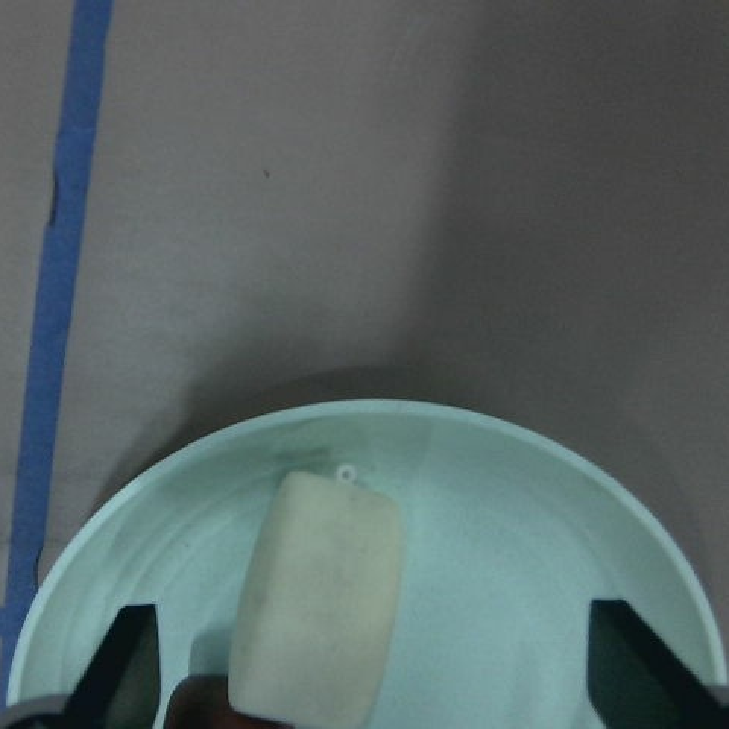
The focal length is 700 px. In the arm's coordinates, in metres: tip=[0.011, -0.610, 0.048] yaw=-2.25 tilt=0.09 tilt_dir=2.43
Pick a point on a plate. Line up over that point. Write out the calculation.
Plate: at (520, 532)
Going straight down, the gripper lands at: (363, 583)
Error right in the picture ≈ 0.048 m
Error up in the picture ≈ 0.000 m
Picture right, in the arm's axes = (cos(yaw), sin(yaw)) = (cos(-2.25), sin(-2.25)) = (-0.628, -0.778)
Picture up, in the arm's axes = (-sin(yaw), cos(yaw)) = (0.778, -0.628)
Move = error right × picture right + error up × picture up = 0.048 × (-0.628, -0.778) + 0.000 × (0.778, -0.628) = (-0.030, -0.037) m
New position = tip + move = (0.011, -0.610) + (-0.030, -0.037) = (-0.019, -0.647) m
Distance to move = √((-0.030)² + (-0.037)²) = 0.048 m
Lined up to begin with (within 0.02 m)? 0.048 ≥ 0.02, so no
